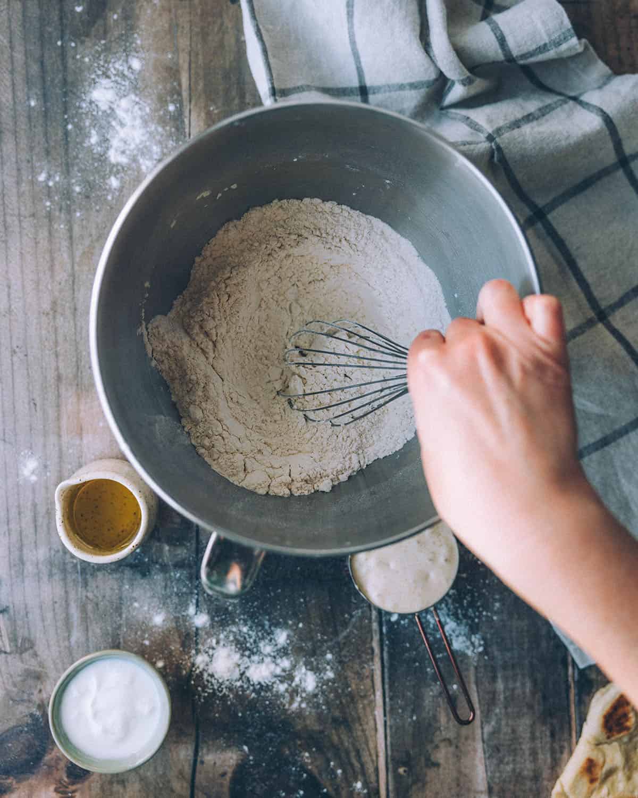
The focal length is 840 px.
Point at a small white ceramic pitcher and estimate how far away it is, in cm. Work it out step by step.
Pixel: (103, 473)
Endpoints: (60, 539), (141, 479)
Span in pixels = sqrt((141 - 60)**2 + (539 - 479)**2) = 101 px
Actual span ~ 5.8 cm
Depth = focal length * actual span / span in pixels = 840 * 5.8 / 101 = 48.2 cm
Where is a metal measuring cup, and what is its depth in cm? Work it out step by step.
Pixel: (429, 647)
Endpoints: (355, 555), (475, 716)
Span in pixels = sqrt((475 - 355)**2 + (716 - 555)**2) = 201 px
Actual span ~ 11.9 cm
Depth = focal length * actual span / span in pixels = 840 * 11.9 / 201 = 49.7 cm
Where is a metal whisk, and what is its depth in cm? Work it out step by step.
Pixel: (347, 362)
Endpoints: (284, 362), (405, 371)
Span in pixels = sqrt((405 - 284)**2 + (371 - 362)**2) = 121 px
Actual span ~ 6.8 cm
Depth = focal length * actual span / span in pixels = 840 * 6.8 / 121 = 47.2 cm
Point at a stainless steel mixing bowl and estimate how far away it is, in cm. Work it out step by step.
Pixel: (262, 175)
Endpoints: (186, 514), (374, 111)
Span in pixels = sqrt((374 - 186)**2 + (514 - 111)**2) = 445 px
Actual span ~ 22.6 cm
Depth = focal length * actual span / span in pixels = 840 * 22.6 / 445 = 42.7 cm
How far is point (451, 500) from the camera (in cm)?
36.2
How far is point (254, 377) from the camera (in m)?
0.471
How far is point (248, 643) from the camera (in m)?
0.511
